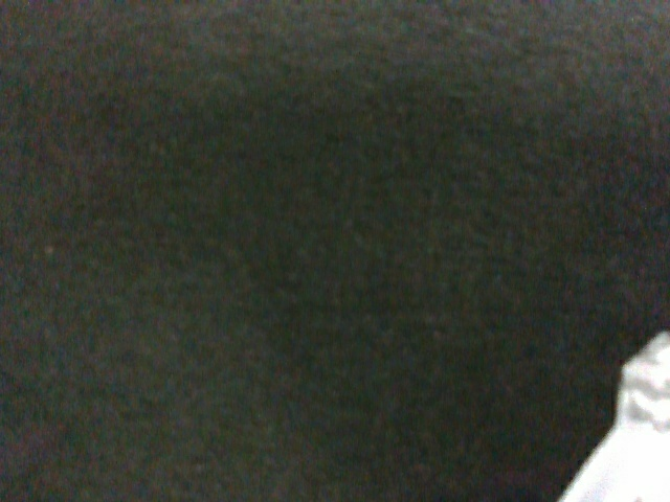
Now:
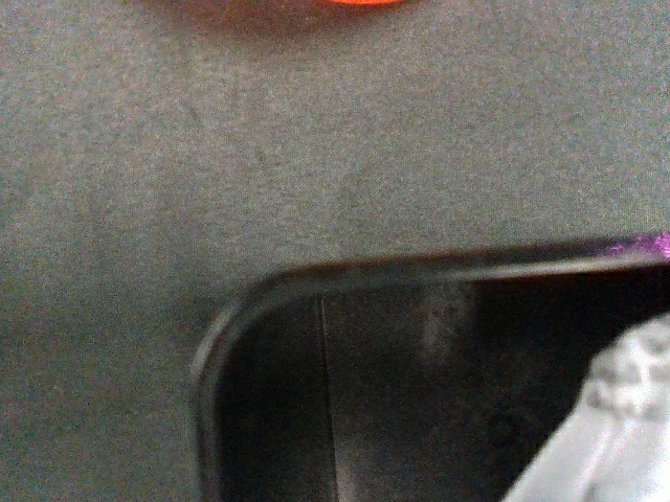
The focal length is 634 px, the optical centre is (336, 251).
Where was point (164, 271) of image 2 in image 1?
out of view
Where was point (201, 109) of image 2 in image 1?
out of view
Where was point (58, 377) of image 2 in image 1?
out of view
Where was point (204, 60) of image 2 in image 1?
out of view
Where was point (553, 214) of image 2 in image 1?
out of view
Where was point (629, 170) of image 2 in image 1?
out of view
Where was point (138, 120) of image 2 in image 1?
out of view
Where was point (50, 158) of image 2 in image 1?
out of view
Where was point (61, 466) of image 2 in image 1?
out of view
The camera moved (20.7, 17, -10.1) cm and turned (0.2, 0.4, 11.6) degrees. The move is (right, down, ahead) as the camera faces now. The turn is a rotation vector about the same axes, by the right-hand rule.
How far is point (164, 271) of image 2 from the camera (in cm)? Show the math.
Same point in image 1: out of view, so can't triangulate
Depth: about 17.5 cm
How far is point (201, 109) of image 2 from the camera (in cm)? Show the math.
Same point in image 1: out of view, so can't triangulate
Depth: about 17.4 cm
